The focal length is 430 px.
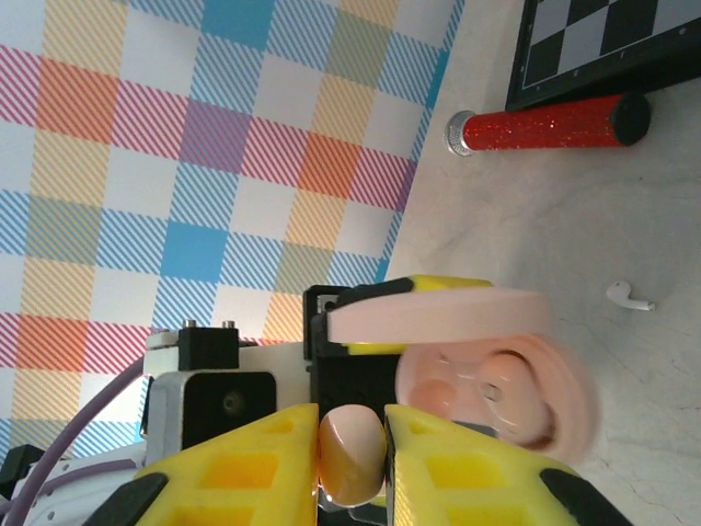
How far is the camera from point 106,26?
540mm

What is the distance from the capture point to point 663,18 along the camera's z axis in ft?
0.933

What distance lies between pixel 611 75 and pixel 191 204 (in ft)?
1.748

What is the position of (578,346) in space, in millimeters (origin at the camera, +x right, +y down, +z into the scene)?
(191, 67, 349)

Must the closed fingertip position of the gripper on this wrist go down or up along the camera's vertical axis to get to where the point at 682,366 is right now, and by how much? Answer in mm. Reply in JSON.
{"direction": "down", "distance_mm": 31}

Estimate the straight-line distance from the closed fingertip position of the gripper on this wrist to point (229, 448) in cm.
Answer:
3.1

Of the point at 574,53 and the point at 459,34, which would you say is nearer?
the point at 574,53

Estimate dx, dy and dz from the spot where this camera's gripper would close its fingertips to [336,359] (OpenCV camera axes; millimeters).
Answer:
(-5, 5, 89)

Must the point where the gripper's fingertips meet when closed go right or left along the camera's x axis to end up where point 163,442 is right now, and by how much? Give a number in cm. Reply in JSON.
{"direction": "left", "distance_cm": 6.1}

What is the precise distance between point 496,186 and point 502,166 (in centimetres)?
2.3

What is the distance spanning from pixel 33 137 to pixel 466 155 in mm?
549

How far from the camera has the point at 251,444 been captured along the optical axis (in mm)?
72

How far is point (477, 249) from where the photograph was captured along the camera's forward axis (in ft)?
1.614

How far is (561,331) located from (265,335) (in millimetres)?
491

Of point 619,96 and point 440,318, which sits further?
point 619,96

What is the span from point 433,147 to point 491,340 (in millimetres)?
548

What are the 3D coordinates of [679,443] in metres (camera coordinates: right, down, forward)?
(0.213, 0.114, 0.271)

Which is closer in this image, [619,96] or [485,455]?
[485,455]

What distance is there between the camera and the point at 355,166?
690mm

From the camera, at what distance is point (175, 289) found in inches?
26.14

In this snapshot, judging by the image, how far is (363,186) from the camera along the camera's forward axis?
704 millimetres

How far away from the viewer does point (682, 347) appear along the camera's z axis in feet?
0.912

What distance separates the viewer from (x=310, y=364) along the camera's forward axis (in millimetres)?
198

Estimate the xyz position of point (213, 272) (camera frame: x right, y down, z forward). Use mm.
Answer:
(-207, 12, 673)

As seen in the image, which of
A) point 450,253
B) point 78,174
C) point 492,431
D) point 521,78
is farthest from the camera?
point 78,174

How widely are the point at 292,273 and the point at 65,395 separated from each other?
400 mm

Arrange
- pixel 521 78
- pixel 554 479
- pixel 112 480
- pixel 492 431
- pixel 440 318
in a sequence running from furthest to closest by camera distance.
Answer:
pixel 521 78
pixel 112 480
pixel 492 431
pixel 440 318
pixel 554 479
